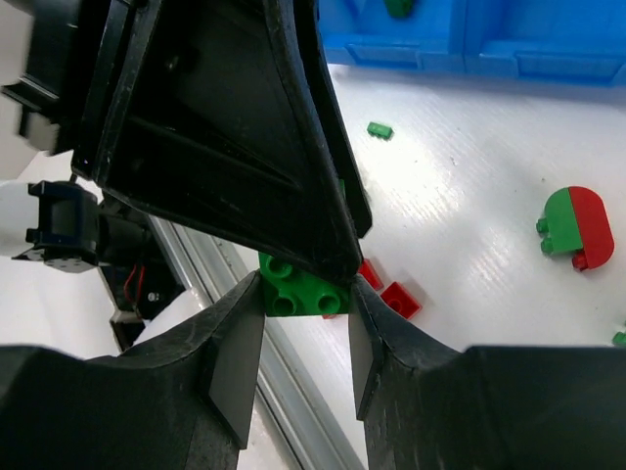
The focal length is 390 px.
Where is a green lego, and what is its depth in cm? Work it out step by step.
Position in the image: (377, 129)
Opposite edges: (367, 126), (391, 135)
Size in the image = √((391 - 367)² + (135 - 126)²) = 26 px
Actual size ≈ 2.7 cm
Distance = focal length · actual size / size in the image = 390 · 2.7 / 26 = 40.5 cm
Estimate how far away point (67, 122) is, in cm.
9.6
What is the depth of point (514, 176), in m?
0.334
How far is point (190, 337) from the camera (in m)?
0.084
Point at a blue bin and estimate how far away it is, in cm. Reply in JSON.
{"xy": [565, 56], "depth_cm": 28.4}
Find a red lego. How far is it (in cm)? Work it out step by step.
Position in the image: (396, 298)
Opposite edges: (387, 287), (414, 314)
Size in the image = √((414 - 387)² + (314 - 287)²) = 38 px
Actual size ≈ 3.2 cm
Distance = focal length · actual size / size in the image = 390 · 3.2 / 38 = 32.8 cm
